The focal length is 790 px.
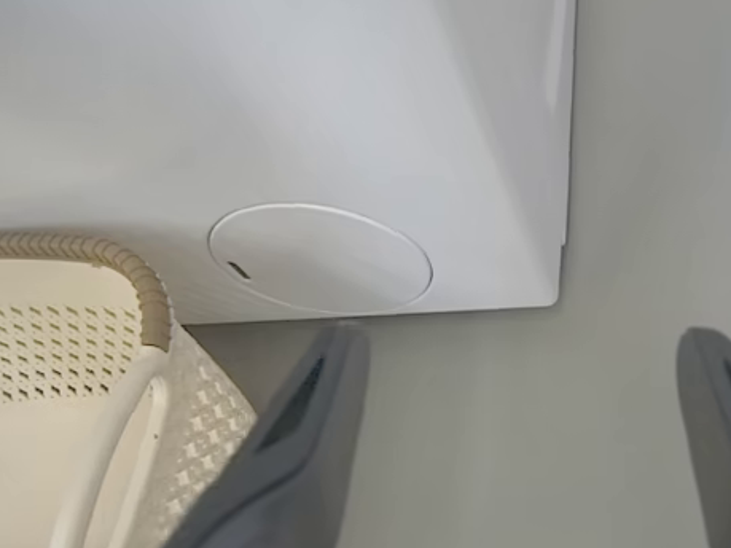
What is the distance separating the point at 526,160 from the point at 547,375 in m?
0.128

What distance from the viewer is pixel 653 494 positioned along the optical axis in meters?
0.344

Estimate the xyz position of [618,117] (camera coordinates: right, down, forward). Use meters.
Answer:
(0.155, -0.096, 0.460)

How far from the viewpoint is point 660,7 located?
19.53 inches

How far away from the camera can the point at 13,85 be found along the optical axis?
0.985ft

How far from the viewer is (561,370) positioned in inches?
15.40

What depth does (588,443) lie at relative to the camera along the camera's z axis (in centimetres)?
36.7

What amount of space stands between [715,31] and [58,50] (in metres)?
0.387

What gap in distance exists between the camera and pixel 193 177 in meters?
0.334

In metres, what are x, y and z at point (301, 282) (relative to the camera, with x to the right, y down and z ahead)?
(-0.030, 0.004, 0.404)

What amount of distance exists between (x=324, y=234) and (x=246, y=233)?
0.120ft

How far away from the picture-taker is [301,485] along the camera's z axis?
0.075 m

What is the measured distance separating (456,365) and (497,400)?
0.031 meters

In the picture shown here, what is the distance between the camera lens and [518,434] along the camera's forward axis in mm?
384

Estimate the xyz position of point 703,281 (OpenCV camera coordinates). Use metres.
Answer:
(0.175, 0.005, 0.386)

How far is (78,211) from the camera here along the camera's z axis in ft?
1.224

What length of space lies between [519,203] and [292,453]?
0.842 ft

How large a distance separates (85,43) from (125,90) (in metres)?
0.023
